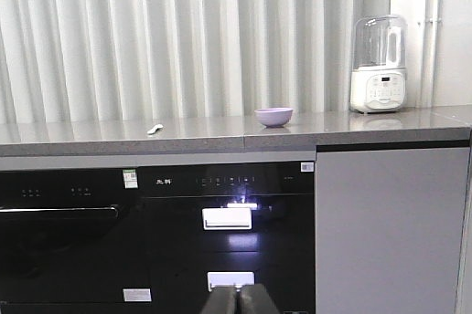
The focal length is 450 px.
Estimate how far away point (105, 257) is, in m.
1.611
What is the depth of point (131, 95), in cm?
208.6
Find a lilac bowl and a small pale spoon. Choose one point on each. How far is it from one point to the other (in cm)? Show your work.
Lilac bowl: pixel (273, 117), depth ≈ 153.1 cm
Small pale spoon: pixel (155, 128), depth ≈ 165.9 cm
Gap in the image plane ≈ 42.2 cm
Depth gap = 165.9 - 153.1 = 12.8 cm
Distance = √(gap in the image plane² + depth gap²) = √(42.2² + 12.8²) = 44.1 cm
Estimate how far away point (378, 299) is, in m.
1.564
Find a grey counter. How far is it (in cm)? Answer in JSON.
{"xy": [369, 130], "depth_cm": 138.9}
